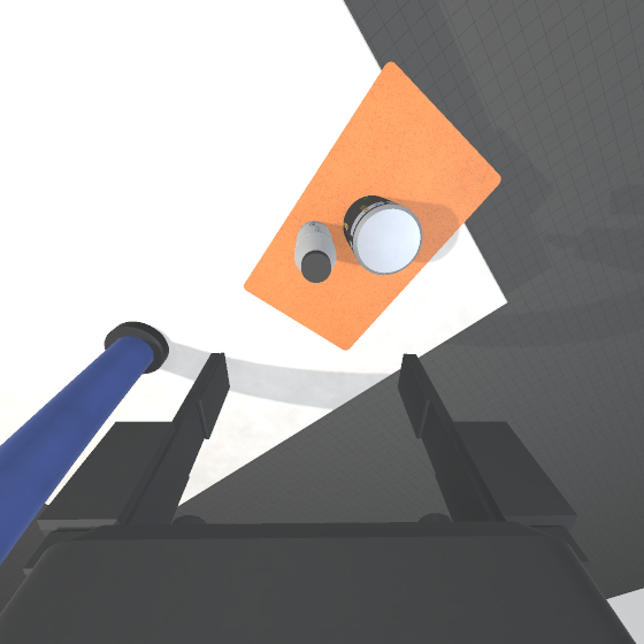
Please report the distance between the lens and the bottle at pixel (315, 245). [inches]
11.8 inches
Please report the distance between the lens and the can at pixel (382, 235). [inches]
11.8 inches
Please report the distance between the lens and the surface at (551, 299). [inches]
49.1 inches
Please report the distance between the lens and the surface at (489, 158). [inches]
38.8 inches
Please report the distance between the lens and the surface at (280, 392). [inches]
21.1 inches
